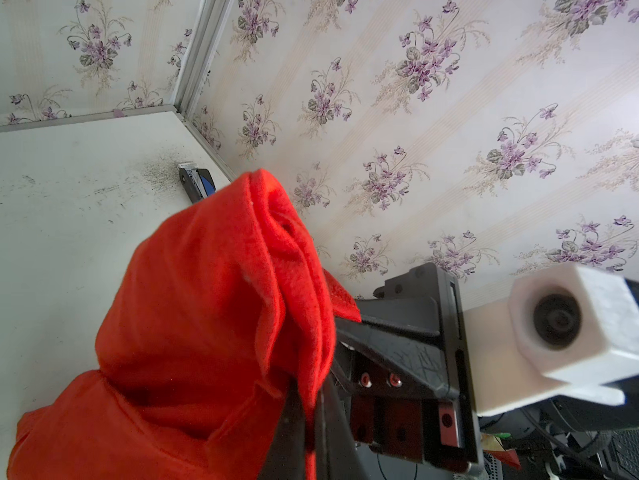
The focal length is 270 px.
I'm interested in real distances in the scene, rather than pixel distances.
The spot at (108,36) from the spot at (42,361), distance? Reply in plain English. That's roughly 54.9 cm.
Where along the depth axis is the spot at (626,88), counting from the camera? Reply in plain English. Roughly 41.1 cm.
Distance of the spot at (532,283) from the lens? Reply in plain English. Approximately 11.0 cm.
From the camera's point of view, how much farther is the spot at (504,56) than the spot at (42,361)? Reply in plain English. About 9.3 cm further away.
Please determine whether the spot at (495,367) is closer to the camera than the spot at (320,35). yes
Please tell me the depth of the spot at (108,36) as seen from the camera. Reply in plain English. 50.9 cm.
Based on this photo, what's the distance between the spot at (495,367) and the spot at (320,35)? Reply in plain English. It's about 62.3 cm.
